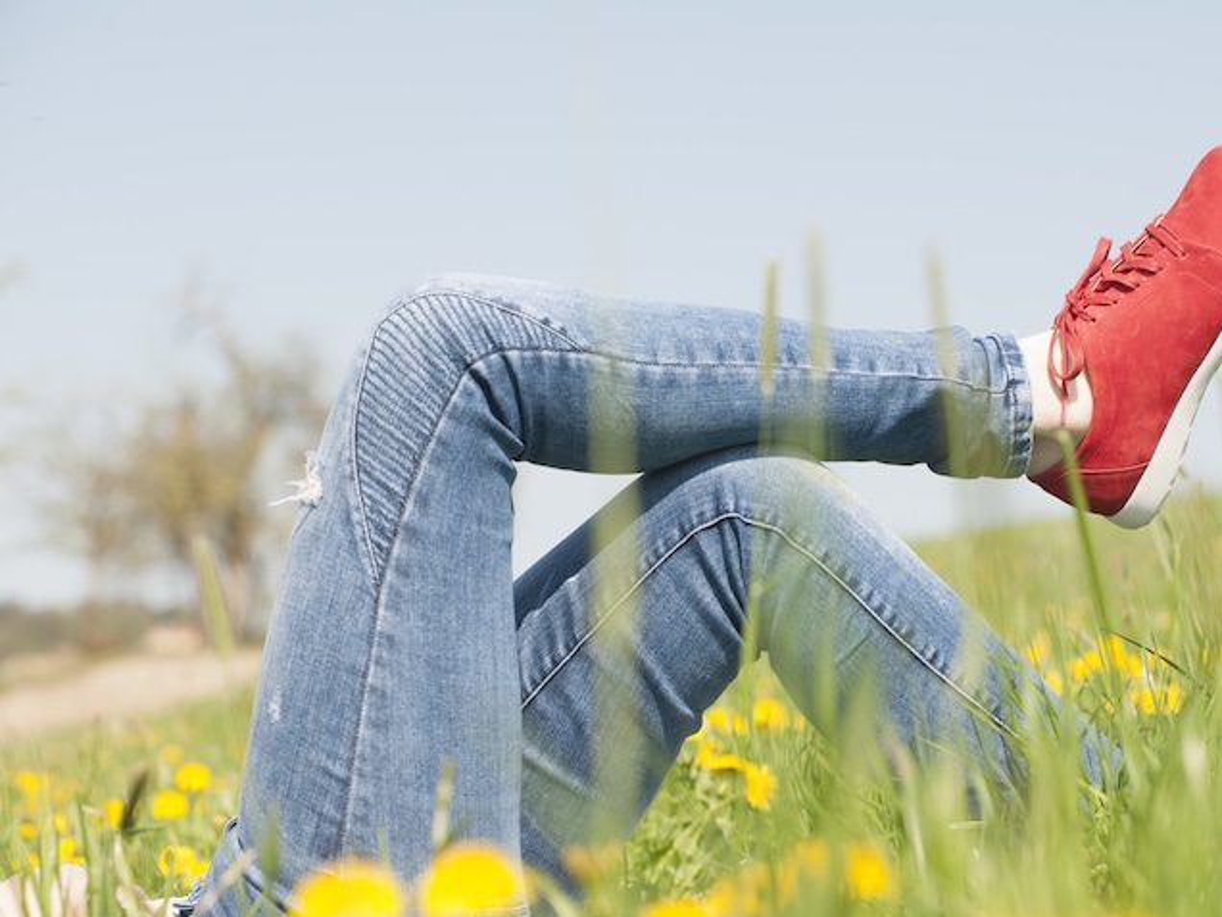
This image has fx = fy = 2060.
Operator: How far from the camera would you say the red sneaker at (1159, 331) is (feet)? Tell me briefly.
Robot: It's 4.1 feet away.
Operator: How far from the camera would you say the red shoelace at (1101, 295) is (feet)? Tell me briefly.
Robot: It's 4.1 feet away.
